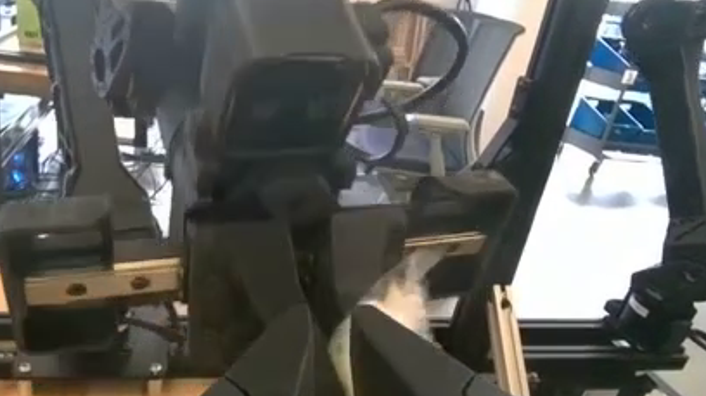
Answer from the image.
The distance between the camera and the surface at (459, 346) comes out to 57.5 centimeters.
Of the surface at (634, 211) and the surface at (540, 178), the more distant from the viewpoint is the surface at (634, 211).
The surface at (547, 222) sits 350.8 centimeters from the camera.
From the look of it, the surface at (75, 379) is 45.5 centimeters from the camera.
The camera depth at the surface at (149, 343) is 48.4 centimeters.
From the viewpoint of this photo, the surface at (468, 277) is 24.7 centimeters away.
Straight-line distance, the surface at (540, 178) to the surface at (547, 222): 316.0 centimeters.
